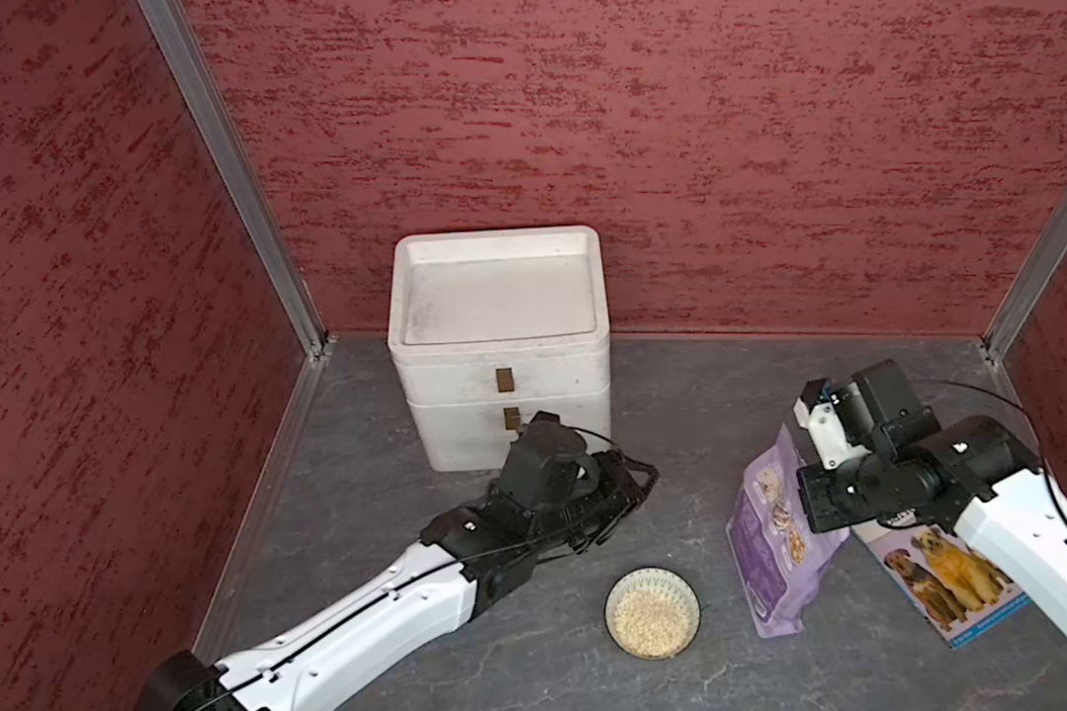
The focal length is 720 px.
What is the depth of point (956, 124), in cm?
96.8
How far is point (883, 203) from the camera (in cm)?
106.1
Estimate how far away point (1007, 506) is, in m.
0.50
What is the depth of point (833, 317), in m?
1.25
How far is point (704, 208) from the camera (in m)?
1.06
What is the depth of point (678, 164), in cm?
100.6
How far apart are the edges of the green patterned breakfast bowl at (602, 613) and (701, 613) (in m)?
0.12
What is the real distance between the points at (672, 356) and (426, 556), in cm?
72.3
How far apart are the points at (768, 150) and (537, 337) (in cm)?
42.1
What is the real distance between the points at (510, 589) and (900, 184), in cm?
81.0
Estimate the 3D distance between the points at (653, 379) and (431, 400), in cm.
38.7
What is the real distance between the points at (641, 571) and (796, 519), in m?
0.21
